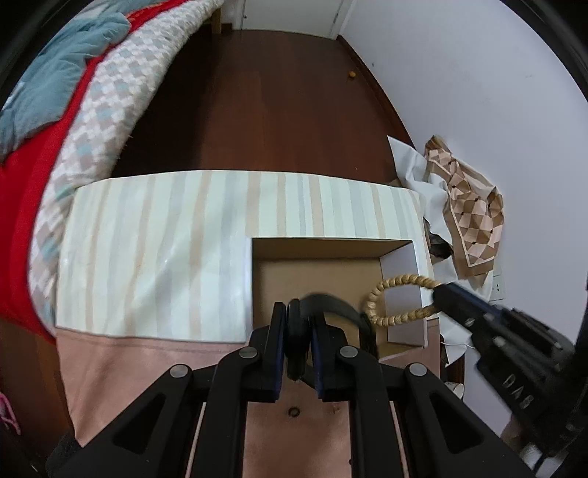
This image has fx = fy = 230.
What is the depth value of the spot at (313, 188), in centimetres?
Maybe 29.9 cm.

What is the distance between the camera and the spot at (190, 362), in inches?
About 8.1 in.

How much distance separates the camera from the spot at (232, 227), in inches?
I'd estimate 10.2 in.

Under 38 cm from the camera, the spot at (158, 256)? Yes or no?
Yes

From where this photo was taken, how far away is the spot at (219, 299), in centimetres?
About 23.4 cm.

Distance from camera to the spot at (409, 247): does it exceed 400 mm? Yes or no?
No

